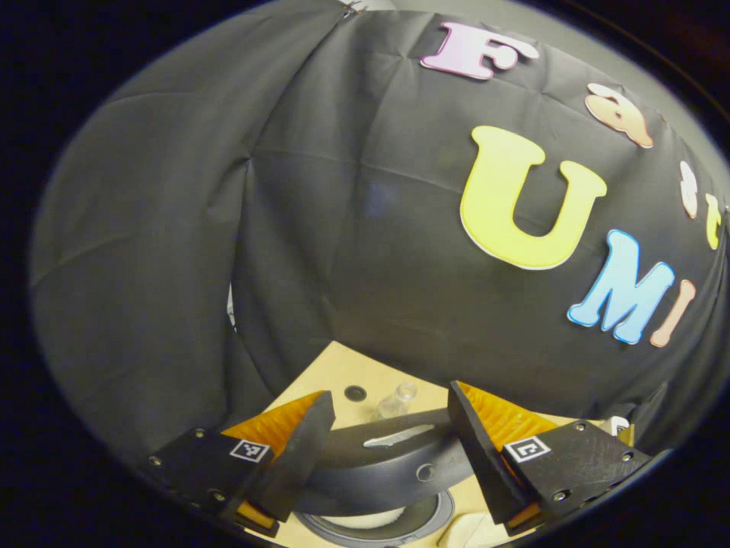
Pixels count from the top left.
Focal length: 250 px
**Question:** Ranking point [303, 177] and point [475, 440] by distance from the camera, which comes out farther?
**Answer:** point [303, 177]

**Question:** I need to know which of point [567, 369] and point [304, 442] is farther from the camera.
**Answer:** point [567, 369]

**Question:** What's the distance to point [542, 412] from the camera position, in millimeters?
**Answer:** 613 millimeters

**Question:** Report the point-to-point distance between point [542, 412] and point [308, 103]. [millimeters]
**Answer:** 1435 millimeters

